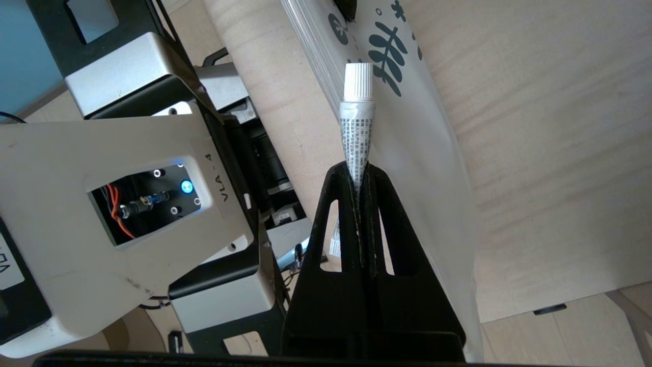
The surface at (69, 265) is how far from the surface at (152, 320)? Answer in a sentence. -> The vector from the surface at (152, 320) to the surface at (69, 265) has a length of 57.9 inches.
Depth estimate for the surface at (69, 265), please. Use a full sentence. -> The distance from the camera to the surface at (69, 265) comes out to 8.0 inches.
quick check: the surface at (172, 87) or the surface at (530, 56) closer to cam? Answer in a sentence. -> Between the surface at (172, 87) and the surface at (530, 56), the one that comes first in depth is the surface at (530, 56).
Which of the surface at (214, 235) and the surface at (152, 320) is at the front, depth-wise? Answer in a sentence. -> Of the surface at (214, 235) and the surface at (152, 320), the shallower in depth is the surface at (214, 235).
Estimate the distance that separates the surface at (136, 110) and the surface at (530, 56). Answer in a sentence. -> The surface at (136, 110) and the surface at (530, 56) sit about 17.0 inches from each other.
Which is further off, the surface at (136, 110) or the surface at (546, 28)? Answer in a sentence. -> Checking the surface at (136, 110) against the surface at (546, 28), the farther from the camera turns out to be the surface at (136, 110).
